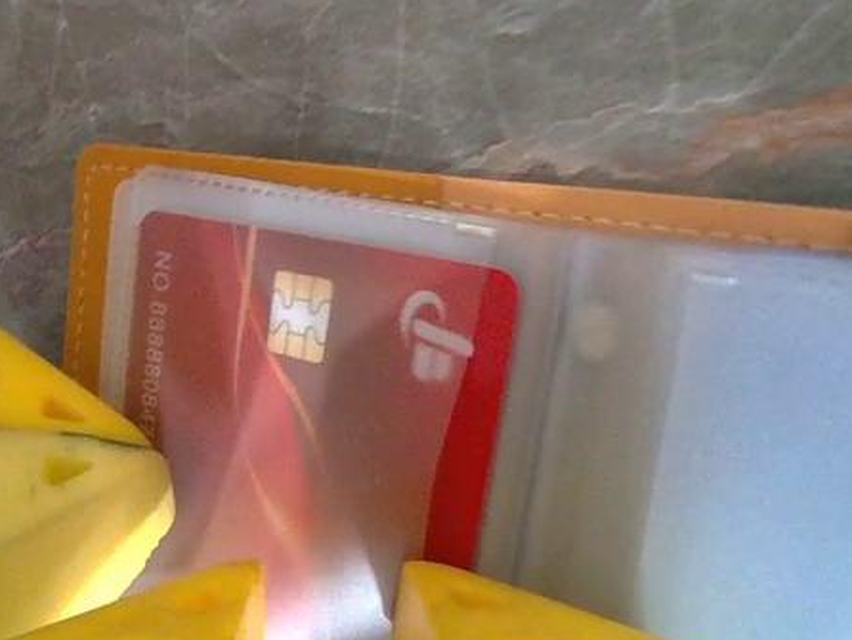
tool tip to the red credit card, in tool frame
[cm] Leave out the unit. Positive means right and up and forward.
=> -0.3, 2.4, 1.3
